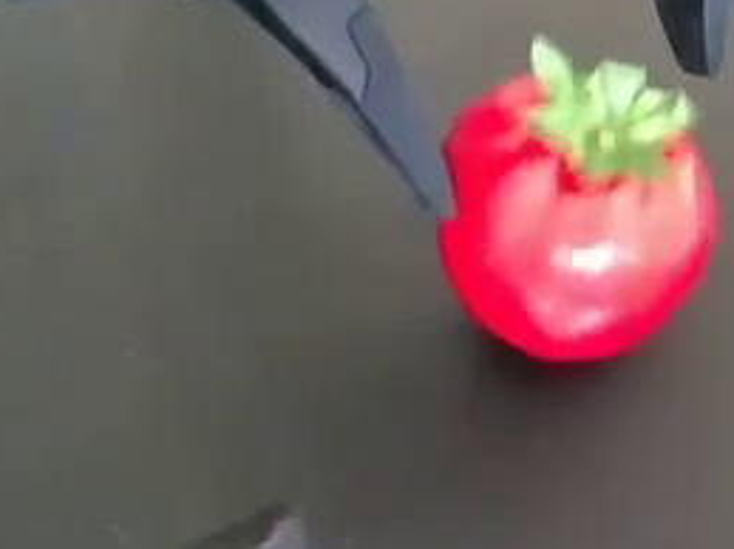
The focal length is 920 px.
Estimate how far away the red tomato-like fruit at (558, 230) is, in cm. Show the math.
True span ~ 6.9 cm
Edges: (496, 335), (646, 85)
Span in pixels = sqrt((646 - 496)**2 + (335 - 85)**2) = 292 px
Distance = focal length * true span / span in pixels = 920 * 6.9 / 292 = 21.7 cm
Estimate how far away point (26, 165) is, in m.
0.297
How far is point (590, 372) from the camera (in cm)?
24.7
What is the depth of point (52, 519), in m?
0.236
